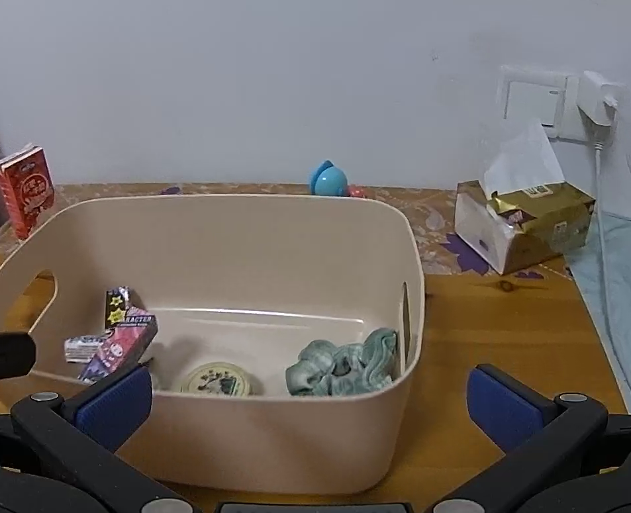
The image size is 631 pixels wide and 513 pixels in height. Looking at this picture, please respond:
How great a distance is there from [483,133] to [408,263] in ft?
1.160

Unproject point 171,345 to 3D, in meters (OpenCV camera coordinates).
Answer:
(-0.128, 0.079, 0.420)

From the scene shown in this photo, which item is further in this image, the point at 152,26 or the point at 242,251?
the point at 152,26

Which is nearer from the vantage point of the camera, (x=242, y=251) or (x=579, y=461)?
(x=579, y=461)

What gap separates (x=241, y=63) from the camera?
23.69 inches

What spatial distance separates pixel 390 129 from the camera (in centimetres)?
62.6

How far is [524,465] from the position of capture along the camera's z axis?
0.222 ft

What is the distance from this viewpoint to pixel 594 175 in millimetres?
607

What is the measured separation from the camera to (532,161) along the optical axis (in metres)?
0.525

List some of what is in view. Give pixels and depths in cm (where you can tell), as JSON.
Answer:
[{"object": "tissue pack", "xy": [519, 219], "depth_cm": 46.9}, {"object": "red carton", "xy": [24, 188], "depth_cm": 49.8}, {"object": "green scrunchie", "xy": [347, 364], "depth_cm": 35.6}, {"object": "blue round toy", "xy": [329, 179], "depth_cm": 56.3}, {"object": "beige plastic basket", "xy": [222, 201], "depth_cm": 39.9}, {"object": "round tin", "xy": [222, 376]}]

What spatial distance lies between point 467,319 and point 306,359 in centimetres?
16.6

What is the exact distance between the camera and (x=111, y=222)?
41.4 centimetres

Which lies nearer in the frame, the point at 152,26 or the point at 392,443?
the point at 392,443

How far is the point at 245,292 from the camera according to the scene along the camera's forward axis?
1.452ft

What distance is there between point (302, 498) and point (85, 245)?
0.945 ft

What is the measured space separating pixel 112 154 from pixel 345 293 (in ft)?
1.553

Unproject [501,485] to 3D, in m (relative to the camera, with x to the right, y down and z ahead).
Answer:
(0.027, 0.034, 0.063)

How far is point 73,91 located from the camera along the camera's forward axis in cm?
64.8
